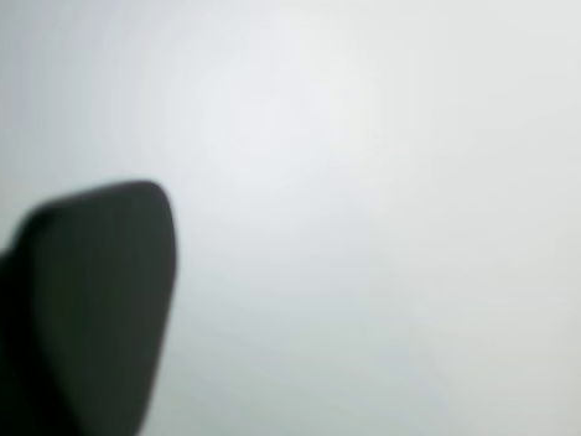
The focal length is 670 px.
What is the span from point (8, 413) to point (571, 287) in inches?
11.87

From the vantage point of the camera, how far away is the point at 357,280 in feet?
0.878

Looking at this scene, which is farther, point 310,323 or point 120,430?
point 310,323

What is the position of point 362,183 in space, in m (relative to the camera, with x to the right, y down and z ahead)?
(0.030, -0.014, 0.280)

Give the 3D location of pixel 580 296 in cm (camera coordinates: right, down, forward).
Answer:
(14.7, 4.0, 32.2)

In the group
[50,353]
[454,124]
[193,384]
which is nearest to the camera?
[50,353]

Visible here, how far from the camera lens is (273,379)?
0.800 feet

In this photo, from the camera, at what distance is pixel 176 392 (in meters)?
0.229

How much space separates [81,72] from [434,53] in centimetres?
15.6

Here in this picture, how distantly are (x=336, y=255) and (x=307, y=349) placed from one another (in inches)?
1.54

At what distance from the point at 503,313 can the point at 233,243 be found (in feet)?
0.430

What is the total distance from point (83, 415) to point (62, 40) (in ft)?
0.614

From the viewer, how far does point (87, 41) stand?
0.245m

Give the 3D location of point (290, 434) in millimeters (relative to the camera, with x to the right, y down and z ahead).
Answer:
(1, 78, 242)

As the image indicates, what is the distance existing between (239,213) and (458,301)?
0.343 feet

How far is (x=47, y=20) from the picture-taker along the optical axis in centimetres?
24.2

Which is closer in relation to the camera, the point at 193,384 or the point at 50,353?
the point at 50,353

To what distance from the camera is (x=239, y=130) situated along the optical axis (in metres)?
0.262

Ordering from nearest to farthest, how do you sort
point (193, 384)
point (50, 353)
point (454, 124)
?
point (50, 353) → point (193, 384) → point (454, 124)

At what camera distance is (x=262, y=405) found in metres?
0.240

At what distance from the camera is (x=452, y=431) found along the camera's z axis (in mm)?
271

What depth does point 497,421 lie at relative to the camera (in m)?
0.282
